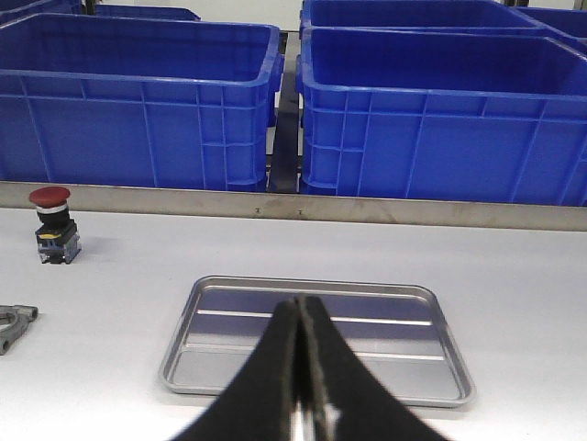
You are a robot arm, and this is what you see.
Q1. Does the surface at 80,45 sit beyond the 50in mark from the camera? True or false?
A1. false

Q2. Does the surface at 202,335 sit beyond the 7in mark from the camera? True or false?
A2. true

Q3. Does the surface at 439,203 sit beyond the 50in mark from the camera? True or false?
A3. false

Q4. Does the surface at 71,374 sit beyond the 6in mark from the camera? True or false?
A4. true

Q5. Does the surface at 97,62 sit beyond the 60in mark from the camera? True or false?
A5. false

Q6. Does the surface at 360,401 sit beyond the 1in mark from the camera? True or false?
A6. true

